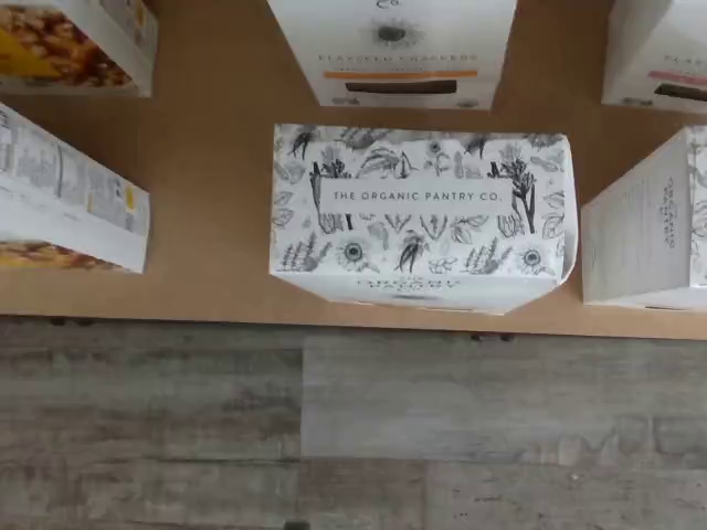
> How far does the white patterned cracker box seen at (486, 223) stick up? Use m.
0.19 metres
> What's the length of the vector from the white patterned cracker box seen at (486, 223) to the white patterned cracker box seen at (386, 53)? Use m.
0.16 metres
